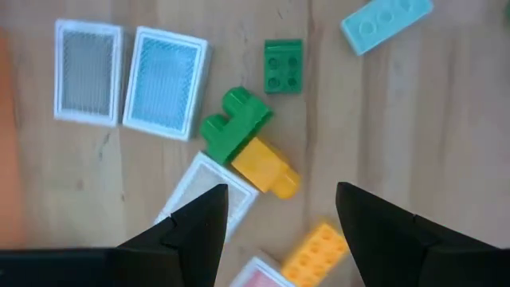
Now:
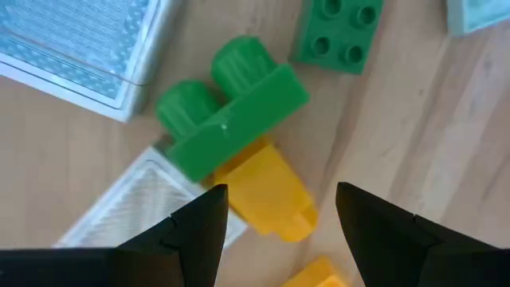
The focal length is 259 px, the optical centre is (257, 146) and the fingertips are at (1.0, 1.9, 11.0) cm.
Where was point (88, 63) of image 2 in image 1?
[168, 115]
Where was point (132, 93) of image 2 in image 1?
[188, 125]
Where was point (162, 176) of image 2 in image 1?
[207, 167]
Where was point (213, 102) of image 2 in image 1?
[225, 122]
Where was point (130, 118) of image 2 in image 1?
[188, 138]
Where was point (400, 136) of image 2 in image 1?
[352, 121]
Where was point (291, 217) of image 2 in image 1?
[280, 179]
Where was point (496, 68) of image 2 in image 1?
[403, 67]
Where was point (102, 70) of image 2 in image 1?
[174, 118]
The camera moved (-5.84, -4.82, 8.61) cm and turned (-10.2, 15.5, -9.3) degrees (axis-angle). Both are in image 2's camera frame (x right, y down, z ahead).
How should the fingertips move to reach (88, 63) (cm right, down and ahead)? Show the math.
In image 1: (168, 115)
Lens distortion: small
Corrected for the turn = (168, 115) rotated by (10.2, -15.5, 9.3) degrees = (85, 35)
Parallax in y = 35 − 63 = -28 px
Pixels from centre = 35 − 146 = -111 px
Depth = (focal length × move down − pixels from centre × move ahead) ÷ parallax = (259 × (-4.82) − (-111) × 8.61) ÷ (-28) = (-1248.38 − (-955.71)) ÷ (-28) = -292.67 ÷ (-28) = 10.5 cm
Right of the camera = (x − centre x) × depth ÷ focal length = (88 − 257) × 10.5 ÷ 259 = -6.9 cm
Down from the camera = (y − centre y) × depth ÷ focal length = (63 − 146) × 10.5 ÷ 259 = -3.4 cm
Offset = (right, down, depth) − fingertips = (-6.9, -3.4, 10.5) − (1.0, 1.9, 11.0) = (-7.9, -5.3, -0.5) cm
Is that point where the fingertips would close? no
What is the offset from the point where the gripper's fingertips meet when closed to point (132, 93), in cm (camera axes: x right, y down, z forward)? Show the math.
In image 1: (188, 125)
Lens distortion: small
Corrected for the turn = (188, 125) rotated by (10.2, -15.5, 9.3) degrees = (110, 53)
Parallax in y = 53 − 93 = -40 px
Pixels from centre = 53 − 146 = -93 px
Depth = (focal length × move down − pixels from centre × move ahead) ÷ parallax = (259 × (-4.82) − (-93) × 8.61) ÷ (-40) = (-1248.38 − (-800.73)) ÷ (-40) = -447.65 ÷ (-40) = 11.2 cm
Right of the camera = (x − centre x) × depth ÷ focal length = (132 − 257) × 11.2 ÷ 259 = -5.4 cm
Down from the camera = (y − centre y) × depth ÷ focal length = (93 − 146) × 11.2 ÷ 259 = -2.3 cm
Offset = (right, down, depth) − fingertips = (-5.4, -2.3, 11.2) − (1.0, 1.9, 11.0) = (-6.4, -4.2, 0.2) cm
Is that point where the fingertips would close? no
